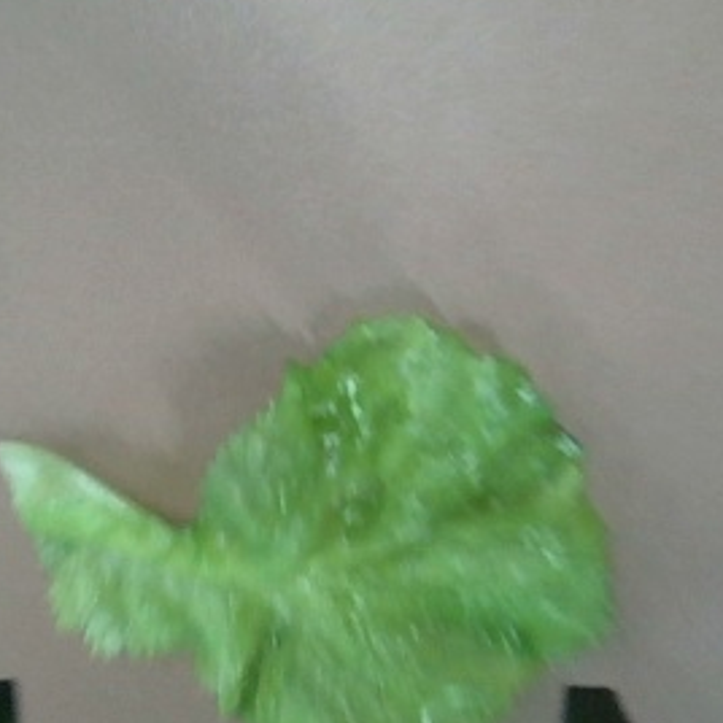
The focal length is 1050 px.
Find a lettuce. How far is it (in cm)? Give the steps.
Location: (389, 551)
Endpoints: (98, 655), (583, 489)
Span in pixels = sqrt((583 - 98)^2 + (655 - 489)^2) = 513 px
Physical span ≈ 14.9 cm
Depth = focal length * physical span / span in pixels = 1050 * 14.9 / 513 = 30.5 cm
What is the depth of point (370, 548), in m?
0.29
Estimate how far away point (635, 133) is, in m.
0.27
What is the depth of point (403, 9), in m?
0.27
